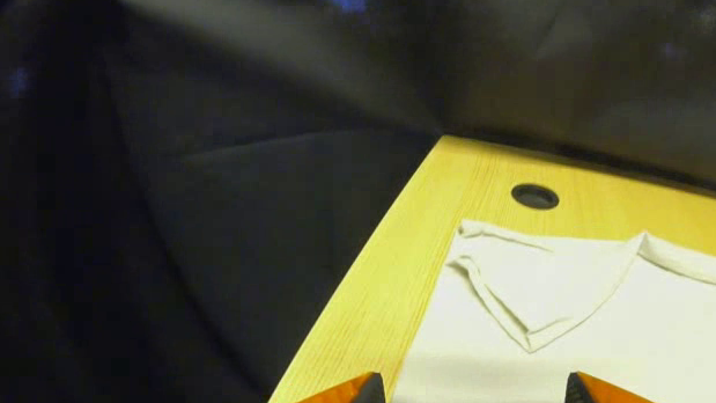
Query: how far apart the point at (522, 251) and the point at (544, 116)
Report lengths in mm. Answer in a sentence.
Result: A string stretched from the point at (522, 251) to the point at (544, 116) would measure 224mm.
Query: how far apart the point at (625, 22) and the point at (258, 124)
Report lengths in mm. Answer in a sentence.
Result: A string stretched from the point at (625, 22) to the point at (258, 124) would measure 444mm.
Query: how far apart the point at (664, 321) and the point at (494, 226)
Report lengths in mm. Answer in a sentence.
Result: A string stretched from the point at (664, 321) to the point at (494, 226) would measure 175mm.
Query: Camera-to-point at (258, 124) range? Report lengths in mm. Answer in a sentence.
Result: The z-distance from the camera to the point at (258, 124) is 449mm.
Query: Distance of the point at (596, 134) from the lens? Report lengths in mm. Tell me briefly.
Result: The point at (596, 134) appears at a camera distance of 384mm.
